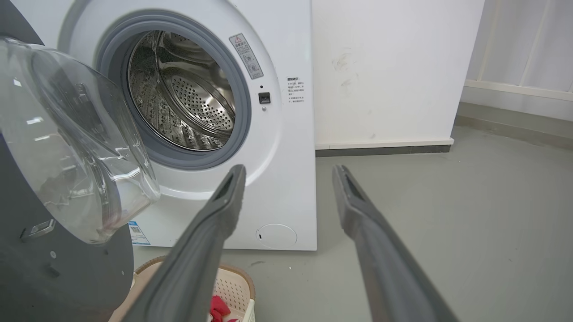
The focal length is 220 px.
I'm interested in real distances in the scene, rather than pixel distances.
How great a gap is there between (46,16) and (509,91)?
1879 millimetres

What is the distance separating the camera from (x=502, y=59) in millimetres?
1138

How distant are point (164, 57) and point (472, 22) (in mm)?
1145

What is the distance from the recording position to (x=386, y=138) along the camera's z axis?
106.3 centimetres

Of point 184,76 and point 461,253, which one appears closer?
point 461,253

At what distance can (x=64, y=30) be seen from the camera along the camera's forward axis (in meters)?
0.406

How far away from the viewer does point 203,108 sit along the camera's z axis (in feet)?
2.823

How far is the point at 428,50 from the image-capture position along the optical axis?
2.809 feet

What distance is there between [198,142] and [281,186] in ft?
1.363

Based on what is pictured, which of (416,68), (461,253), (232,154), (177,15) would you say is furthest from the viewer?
(416,68)

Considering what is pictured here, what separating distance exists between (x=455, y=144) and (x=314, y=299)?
1.085 m

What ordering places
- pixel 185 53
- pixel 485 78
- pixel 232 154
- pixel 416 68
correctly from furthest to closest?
pixel 485 78 > pixel 416 68 > pixel 185 53 > pixel 232 154

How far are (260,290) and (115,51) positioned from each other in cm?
65.6

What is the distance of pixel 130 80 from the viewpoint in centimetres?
53.4

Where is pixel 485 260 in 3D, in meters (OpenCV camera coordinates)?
(0.568, 0.286, 0.591)

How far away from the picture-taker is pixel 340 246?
0.689 metres

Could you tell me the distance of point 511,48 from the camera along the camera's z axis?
1089 mm

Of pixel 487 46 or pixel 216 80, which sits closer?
pixel 216 80

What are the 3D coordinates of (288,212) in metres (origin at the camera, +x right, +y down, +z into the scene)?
(0.011, 0.139, 0.574)

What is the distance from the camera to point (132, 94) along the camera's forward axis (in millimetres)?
545

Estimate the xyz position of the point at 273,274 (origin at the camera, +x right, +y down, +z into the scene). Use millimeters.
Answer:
(-30, 333, 632)

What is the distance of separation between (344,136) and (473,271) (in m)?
0.690

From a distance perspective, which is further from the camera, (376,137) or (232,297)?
(376,137)
